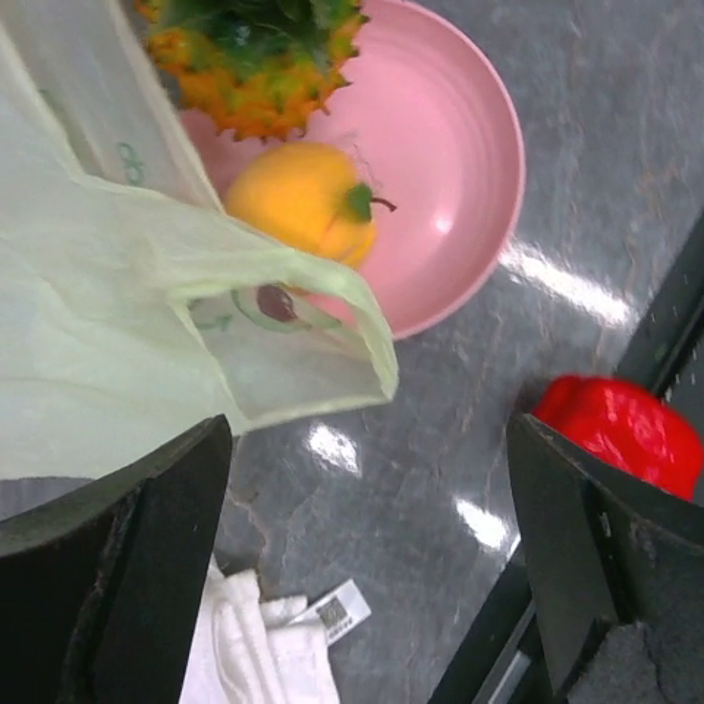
Q: If the jaws kept going straight ahead, would they pass within 1.4 inches of the pink plate at (426, 121)?
A: no
Q: Is my end effector aligned on the pineapple at (253, 62) inside 0.9 inches?
A: no
Q: What distance is the red pepper at (607, 417) from the robot's fingertips? Reply in plain English.
A: The separation between the fingertips and the red pepper at (607, 417) measures 7.1 inches.
Q: How much approach distance remains between the fingertips and the pineapple at (253, 62)? Reply in plain English.
A: The forward offset of the pineapple at (253, 62) from the gripper's fingertips along the tool axis is 5.9 inches.
